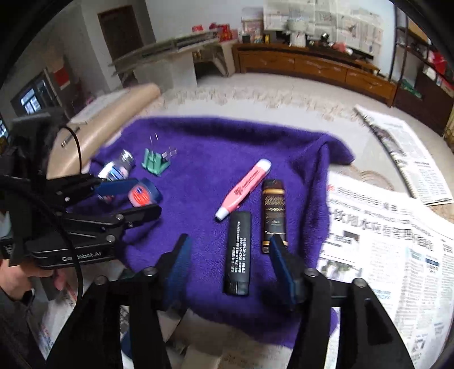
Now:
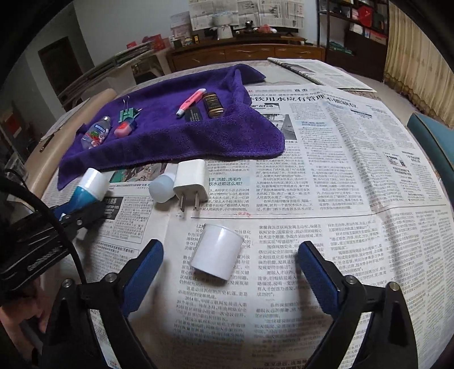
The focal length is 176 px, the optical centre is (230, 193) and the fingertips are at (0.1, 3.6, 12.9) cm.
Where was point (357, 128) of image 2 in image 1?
[415, 301]
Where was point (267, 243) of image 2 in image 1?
out of view
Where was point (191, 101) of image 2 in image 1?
[243, 194]
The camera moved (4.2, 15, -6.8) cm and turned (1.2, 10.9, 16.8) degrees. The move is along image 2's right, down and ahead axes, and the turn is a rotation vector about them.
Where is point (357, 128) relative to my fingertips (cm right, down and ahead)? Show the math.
Match in image 1: (415, 301)
Lens distortion: too large to triangulate
Depth ≈ 18.3 cm
Right of the camera ≈ 17.6 cm
Down from the camera ≈ -9.1 cm
Offset = (right, down, depth) - fingertips = (17.6, -9.1, 18.3) - (0.1, 3.6, 12.9) = (17.5, -12.7, 5.4) cm
Is that point where the fingertips would close? no
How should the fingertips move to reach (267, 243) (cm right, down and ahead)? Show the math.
Match in image 1: out of view, so can't triangulate
Depth ≈ 12.5 cm
Right of the camera ≈ 2.8 cm
Down from the camera ≈ 3.7 cm
Offset = (right, down, depth) - fingertips = (2.8, 3.7, 12.5) - (0.1, 3.6, 12.9) = (2.7, 0.1, -0.4) cm
Is that point where the fingertips would close? maybe
